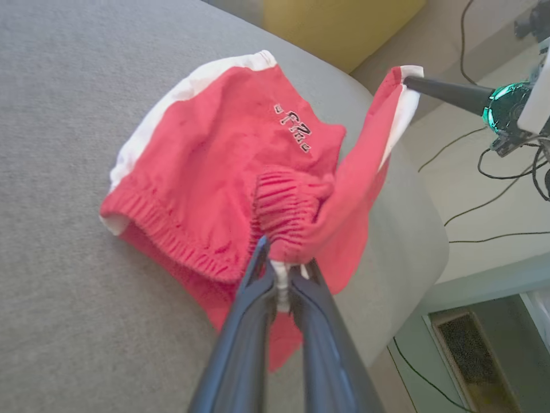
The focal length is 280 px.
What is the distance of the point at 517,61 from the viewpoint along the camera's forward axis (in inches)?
27.24

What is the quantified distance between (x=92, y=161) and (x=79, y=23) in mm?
119

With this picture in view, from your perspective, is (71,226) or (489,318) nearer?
(71,226)

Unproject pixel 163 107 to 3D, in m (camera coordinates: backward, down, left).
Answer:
(-0.207, -0.072, 0.081)

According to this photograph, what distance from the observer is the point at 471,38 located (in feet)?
2.095

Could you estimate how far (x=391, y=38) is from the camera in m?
0.751

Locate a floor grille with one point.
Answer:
(475,361)

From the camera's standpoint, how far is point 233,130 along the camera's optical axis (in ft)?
0.783

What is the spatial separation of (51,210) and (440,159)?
0.985 m

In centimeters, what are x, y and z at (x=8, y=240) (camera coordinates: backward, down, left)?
(-12.7, 1.6, 12.3)

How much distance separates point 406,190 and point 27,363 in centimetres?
55.1

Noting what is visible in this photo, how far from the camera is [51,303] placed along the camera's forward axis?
128mm

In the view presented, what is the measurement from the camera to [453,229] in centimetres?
86.1

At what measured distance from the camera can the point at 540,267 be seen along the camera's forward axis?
24.75 inches

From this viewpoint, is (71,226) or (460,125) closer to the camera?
(71,226)

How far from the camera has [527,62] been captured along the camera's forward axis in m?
0.688

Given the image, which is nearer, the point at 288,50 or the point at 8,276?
the point at 8,276

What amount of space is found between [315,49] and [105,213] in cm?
67.6
